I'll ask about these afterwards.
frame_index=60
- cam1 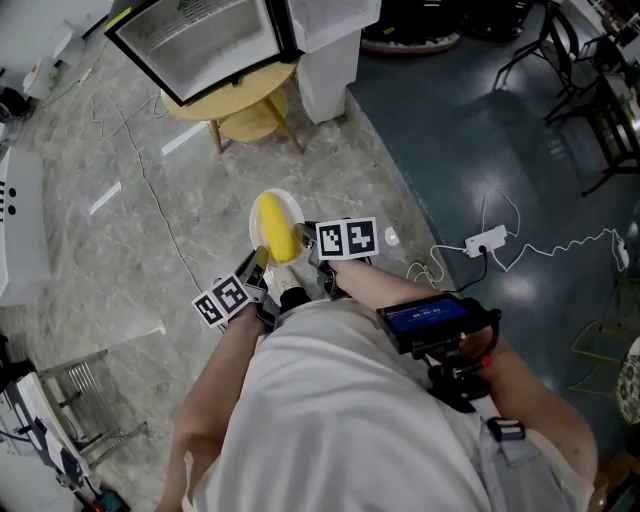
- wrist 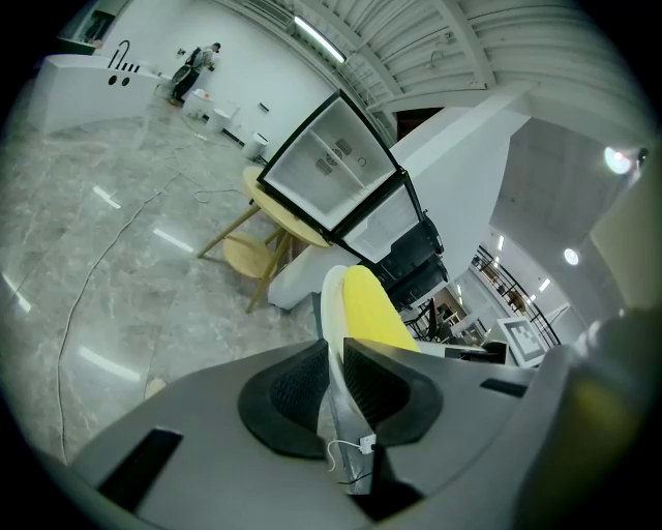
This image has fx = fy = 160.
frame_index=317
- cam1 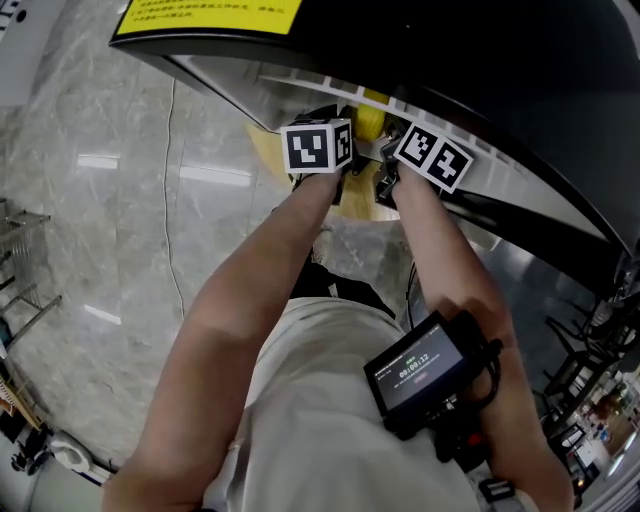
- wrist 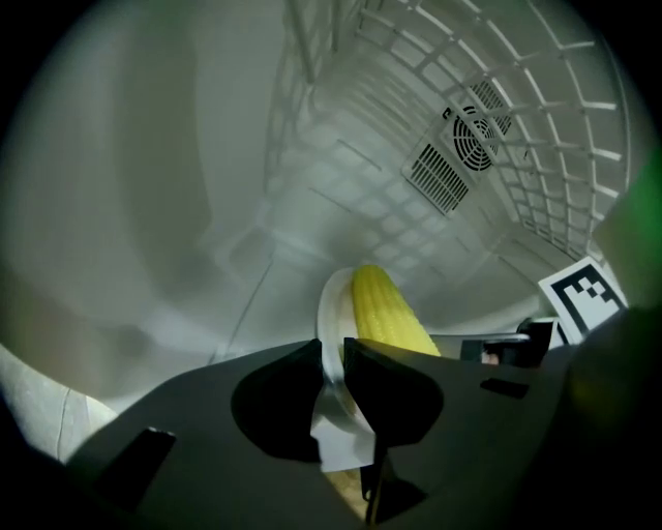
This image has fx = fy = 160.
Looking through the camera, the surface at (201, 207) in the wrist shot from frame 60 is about 110.7 centimeters away.
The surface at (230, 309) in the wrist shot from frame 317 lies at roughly 11.9 centimeters from the camera.
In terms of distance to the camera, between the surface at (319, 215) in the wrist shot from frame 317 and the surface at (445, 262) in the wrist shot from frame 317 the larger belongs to the surface at (445, 262) in the wrist shot from frame 317.
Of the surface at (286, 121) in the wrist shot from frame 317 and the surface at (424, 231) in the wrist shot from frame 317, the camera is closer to the surface at (286, 121) in the wrist shot from frame 317.
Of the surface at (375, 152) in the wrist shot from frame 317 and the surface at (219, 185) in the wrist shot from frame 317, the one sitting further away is the surface at (375, 152) in the wrist shot from frame 317.
